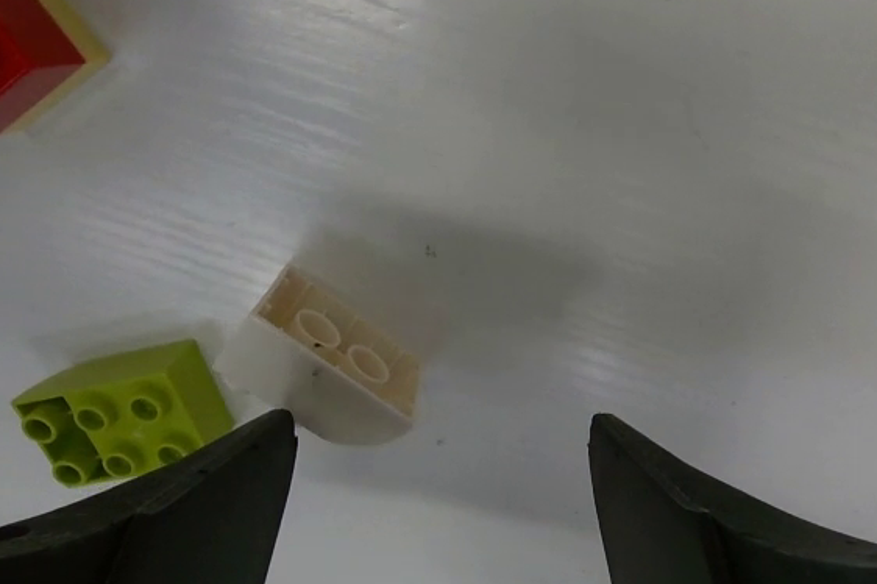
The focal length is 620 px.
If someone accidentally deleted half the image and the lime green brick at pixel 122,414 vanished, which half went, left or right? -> left
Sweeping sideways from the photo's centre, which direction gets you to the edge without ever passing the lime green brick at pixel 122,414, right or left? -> right
